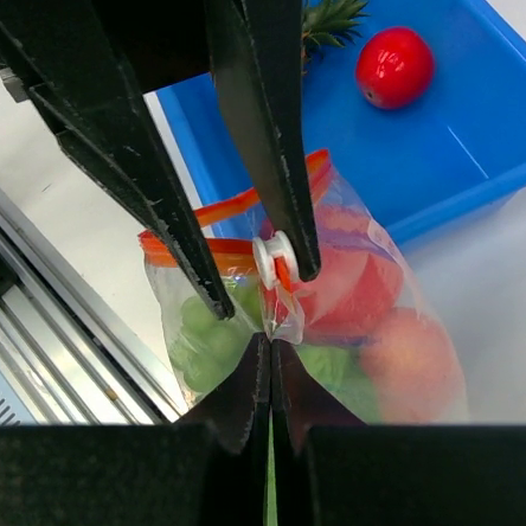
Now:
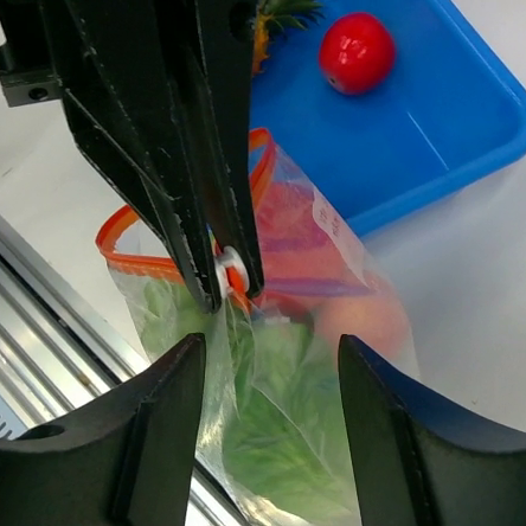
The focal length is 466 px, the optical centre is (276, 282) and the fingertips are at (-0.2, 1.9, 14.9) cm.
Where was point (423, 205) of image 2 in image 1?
[466, 208]
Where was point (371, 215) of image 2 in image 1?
[408, 223]
